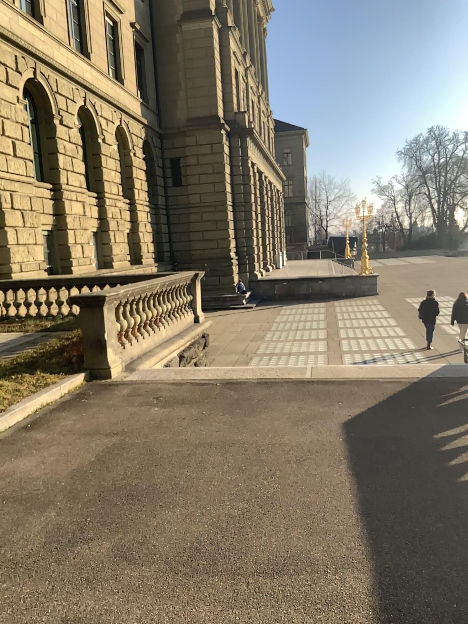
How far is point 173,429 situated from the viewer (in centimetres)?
444

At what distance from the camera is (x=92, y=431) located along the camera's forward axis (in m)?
4.44

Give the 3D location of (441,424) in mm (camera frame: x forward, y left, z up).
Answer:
(4219, -1691, -966)

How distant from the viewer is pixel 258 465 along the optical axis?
12.0ft

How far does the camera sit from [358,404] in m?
4.86

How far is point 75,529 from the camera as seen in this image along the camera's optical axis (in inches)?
115

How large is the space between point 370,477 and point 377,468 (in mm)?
165

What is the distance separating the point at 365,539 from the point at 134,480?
62.2 inches

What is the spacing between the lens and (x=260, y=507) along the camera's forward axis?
3.07m

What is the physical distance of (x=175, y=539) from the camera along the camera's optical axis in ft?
9.12

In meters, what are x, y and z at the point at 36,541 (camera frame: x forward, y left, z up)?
(2.81, 1.06, -1.28)

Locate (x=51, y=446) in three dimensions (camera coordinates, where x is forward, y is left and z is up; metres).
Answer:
(4.16, 1.45, -1.13)

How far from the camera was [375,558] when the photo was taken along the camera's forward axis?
253 centimetres

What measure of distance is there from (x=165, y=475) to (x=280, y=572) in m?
1.31

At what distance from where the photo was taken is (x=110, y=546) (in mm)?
2738
